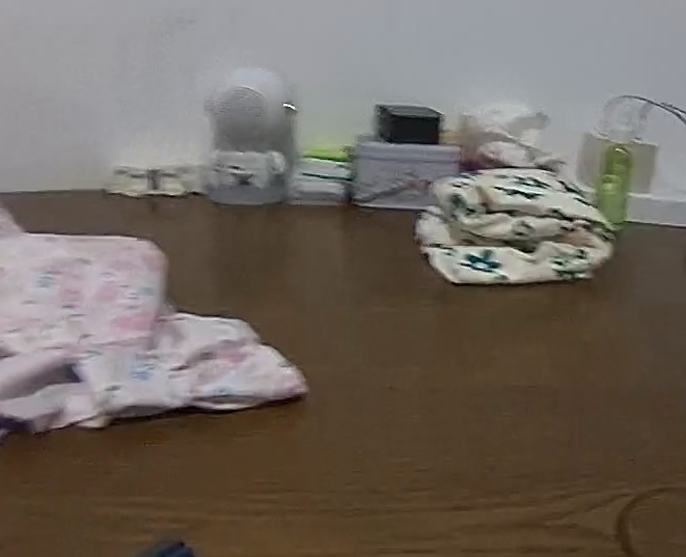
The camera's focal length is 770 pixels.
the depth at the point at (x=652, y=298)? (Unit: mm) I'd say 559 millimeters.
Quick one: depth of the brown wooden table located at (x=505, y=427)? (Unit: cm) About 36.7 centimeters.
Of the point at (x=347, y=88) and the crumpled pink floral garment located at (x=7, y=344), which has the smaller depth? Going with the crumpled pink floral garment located at (x=7, y=344).
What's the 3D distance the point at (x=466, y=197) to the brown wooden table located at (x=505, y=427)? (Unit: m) Around 0.278 meters, point to point.
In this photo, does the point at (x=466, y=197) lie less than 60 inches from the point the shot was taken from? Yes
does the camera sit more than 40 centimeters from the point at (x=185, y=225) Yes
